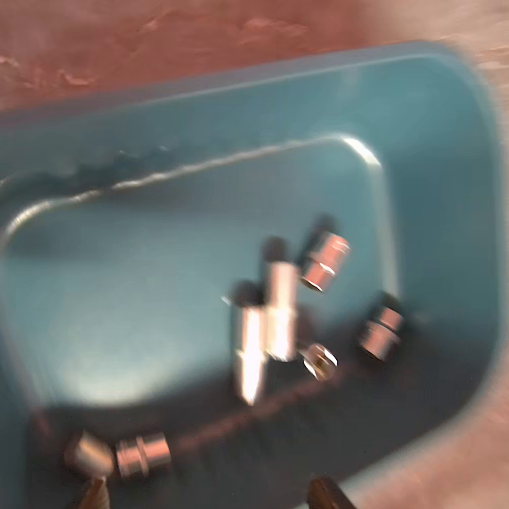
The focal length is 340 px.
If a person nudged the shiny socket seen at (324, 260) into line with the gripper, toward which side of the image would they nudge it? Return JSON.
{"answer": "left"}
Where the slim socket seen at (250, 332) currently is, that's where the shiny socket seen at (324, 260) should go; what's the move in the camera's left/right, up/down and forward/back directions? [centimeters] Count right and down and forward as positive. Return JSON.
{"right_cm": -4.2, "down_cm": 3.6, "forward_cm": -0.8}
